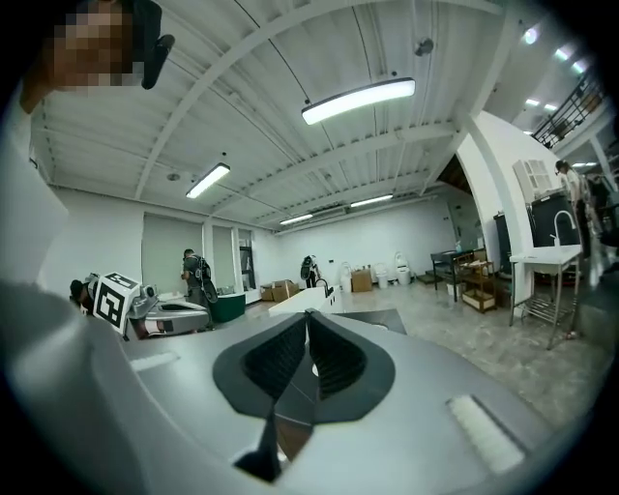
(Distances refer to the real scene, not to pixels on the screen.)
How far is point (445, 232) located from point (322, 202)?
437.3cm

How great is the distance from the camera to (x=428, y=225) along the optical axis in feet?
13.746

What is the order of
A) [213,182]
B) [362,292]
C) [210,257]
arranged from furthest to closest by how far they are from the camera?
[362,292] → [210,257] → [213,182]

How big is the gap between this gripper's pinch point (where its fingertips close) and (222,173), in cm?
250.8

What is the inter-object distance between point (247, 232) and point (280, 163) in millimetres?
3548

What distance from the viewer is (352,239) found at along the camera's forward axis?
522.6 cm

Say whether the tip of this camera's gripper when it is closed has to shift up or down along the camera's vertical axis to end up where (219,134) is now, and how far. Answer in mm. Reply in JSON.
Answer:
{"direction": "up", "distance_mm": 1550}

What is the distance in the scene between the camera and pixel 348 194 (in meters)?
3.989

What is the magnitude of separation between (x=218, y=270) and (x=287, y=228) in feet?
10.051

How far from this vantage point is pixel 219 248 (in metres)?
4.141

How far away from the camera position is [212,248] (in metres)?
3.764

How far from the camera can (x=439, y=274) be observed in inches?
111.31

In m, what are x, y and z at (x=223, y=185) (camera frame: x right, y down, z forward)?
(-1.844, -1.249, 2.781)

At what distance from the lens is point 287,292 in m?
4.544

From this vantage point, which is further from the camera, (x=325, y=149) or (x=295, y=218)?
(x=295, y=218)

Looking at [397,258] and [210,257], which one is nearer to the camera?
[210,257]

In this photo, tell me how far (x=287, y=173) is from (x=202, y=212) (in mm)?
2630

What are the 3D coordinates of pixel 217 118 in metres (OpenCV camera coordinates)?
(-1.143, -1.546, 1.301)

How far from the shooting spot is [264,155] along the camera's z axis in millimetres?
2205

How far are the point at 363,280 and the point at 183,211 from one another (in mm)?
5662

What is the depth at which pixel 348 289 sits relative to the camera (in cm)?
466.9

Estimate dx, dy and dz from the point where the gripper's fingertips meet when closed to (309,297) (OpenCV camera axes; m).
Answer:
(0.018, 0.931, 2.441)

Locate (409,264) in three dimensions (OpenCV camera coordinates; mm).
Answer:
(3481, 749, 4478)

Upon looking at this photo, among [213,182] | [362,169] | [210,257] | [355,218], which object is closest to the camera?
[213,182]

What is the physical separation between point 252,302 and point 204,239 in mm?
2681

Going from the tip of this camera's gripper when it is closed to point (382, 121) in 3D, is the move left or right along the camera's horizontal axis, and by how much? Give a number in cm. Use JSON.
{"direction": "right", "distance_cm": 111.1}

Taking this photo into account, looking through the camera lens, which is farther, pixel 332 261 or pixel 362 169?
pixel 332 261
